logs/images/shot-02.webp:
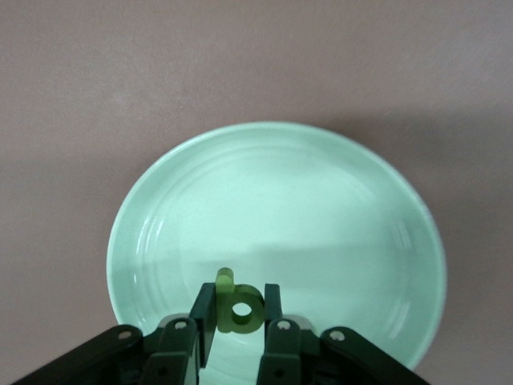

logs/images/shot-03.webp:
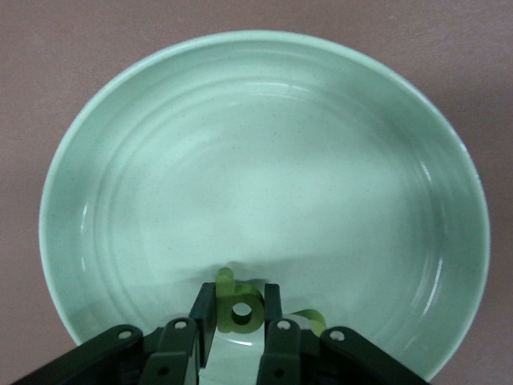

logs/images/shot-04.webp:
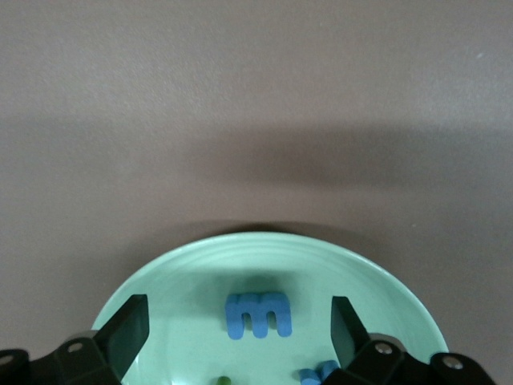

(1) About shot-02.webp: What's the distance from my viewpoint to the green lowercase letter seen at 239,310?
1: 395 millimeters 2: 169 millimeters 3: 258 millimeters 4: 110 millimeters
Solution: 2
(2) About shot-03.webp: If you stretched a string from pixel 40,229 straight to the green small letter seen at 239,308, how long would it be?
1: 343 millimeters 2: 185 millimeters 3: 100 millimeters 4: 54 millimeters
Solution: 3
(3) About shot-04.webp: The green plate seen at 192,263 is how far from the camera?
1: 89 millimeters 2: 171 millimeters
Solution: 2
